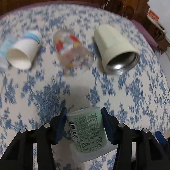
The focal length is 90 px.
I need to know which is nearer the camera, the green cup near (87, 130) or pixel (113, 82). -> The green cup near (87, 130) is nearer.
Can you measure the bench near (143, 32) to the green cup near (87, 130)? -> Looks like 1144 mm.
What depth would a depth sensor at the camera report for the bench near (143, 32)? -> I'd estimate 692 mm.
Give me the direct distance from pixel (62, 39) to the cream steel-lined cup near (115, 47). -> Close to 107 mm.
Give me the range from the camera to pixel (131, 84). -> Roughly 221 mm from the viewpoint.
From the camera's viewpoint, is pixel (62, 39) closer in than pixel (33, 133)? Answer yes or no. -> No
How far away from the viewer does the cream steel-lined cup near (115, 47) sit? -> The depth is 148 mm.
